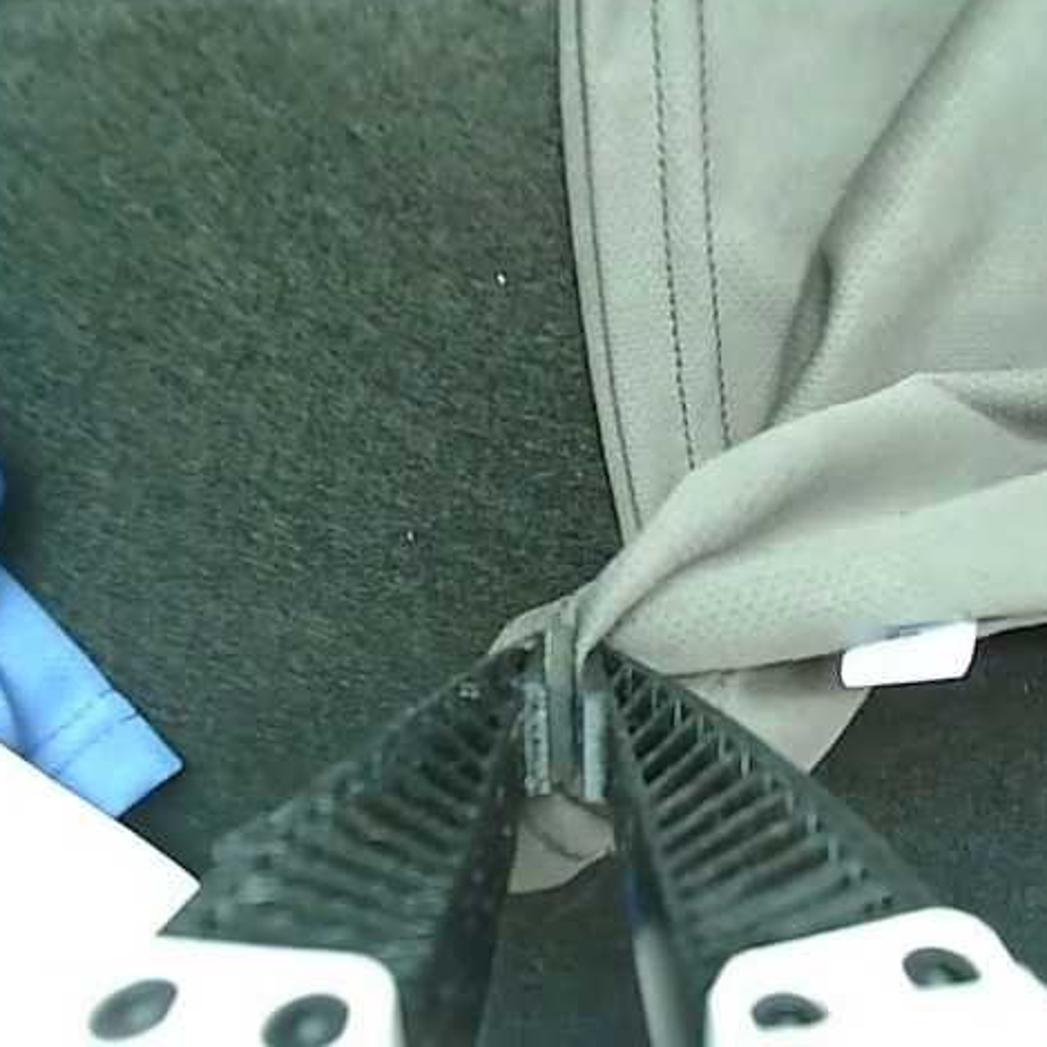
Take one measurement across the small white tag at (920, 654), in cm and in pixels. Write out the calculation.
Physical size ≈ 2.0 cm
Endpoints: (840, 665), (973, 648)
Apparent size = √((973 − 840)² + (665 − 648)²) = 134 px
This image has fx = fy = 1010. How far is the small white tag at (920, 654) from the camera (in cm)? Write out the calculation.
Depth = focal length × physical size ÷ apparent size = 1010 × 2.0 ÷ 134 = 15.1 cm
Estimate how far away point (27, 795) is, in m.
0.164
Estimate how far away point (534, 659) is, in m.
0.129
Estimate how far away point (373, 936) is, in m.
0.081
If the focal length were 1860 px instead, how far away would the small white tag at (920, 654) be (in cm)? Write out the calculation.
Depth = focal length × physical size ÷ apparent size = 1860 × 2.0 ÷ 134 = 27.8 cm
